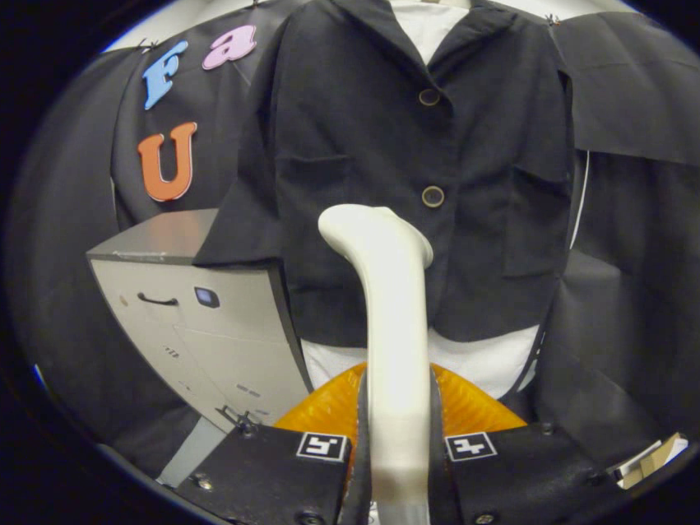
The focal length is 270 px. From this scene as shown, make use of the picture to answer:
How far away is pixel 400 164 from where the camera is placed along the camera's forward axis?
23.6cm

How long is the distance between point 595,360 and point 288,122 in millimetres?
1140

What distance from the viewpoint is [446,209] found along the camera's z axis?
24.4cm

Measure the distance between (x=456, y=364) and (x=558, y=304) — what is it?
82.3 cm

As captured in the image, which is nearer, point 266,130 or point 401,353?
point 401,353

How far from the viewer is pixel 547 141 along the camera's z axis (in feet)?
0.672

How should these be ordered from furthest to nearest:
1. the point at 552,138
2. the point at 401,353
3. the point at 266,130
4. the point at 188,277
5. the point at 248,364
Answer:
the point at 248,364 → the point at 188,277 → the point at 266,130 → the point at 552,138 → the point at 401,353

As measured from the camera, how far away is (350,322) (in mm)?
280

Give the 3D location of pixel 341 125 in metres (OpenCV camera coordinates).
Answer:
(-0.015, -0.153, 0.229)

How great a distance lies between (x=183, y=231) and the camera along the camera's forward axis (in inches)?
17.09

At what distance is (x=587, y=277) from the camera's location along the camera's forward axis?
636 mm

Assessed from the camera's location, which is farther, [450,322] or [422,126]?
[450,322]

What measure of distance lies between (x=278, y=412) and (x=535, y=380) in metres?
1.118

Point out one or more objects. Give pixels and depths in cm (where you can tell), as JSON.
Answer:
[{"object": "white shirt", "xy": [428, 29]}, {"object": "dark jacket", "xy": [396, 165], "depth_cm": 23.8}, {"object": "steamer", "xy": [391, 330]}, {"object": "grey cabinet", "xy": [198, 322], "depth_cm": 38.3}]

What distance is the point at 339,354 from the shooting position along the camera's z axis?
29.8 cm

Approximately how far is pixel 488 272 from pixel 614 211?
2.311 feet

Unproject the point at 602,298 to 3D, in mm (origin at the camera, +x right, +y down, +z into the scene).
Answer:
(819, 146, 566)

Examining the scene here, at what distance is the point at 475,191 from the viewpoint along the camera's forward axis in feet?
0.776
